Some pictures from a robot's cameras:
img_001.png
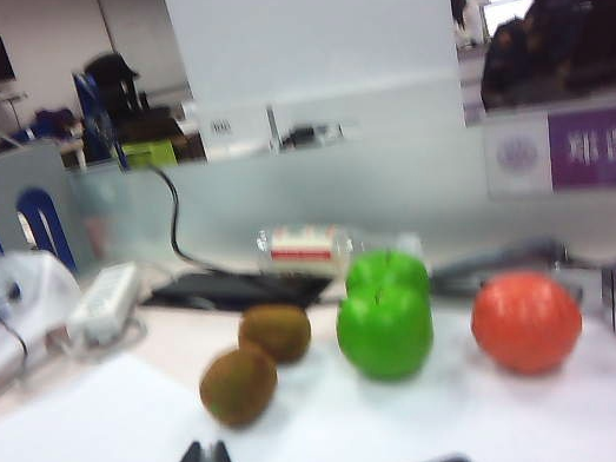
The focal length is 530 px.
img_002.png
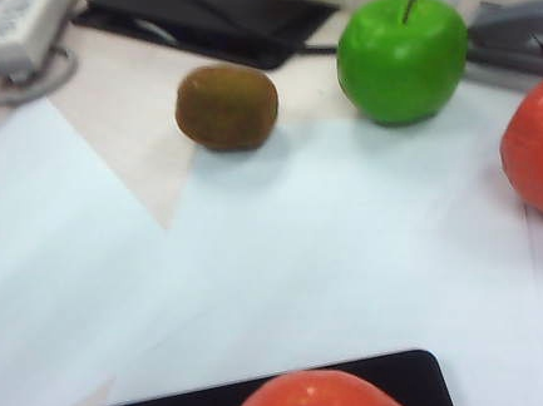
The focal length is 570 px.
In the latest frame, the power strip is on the left.
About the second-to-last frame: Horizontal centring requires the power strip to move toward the right.
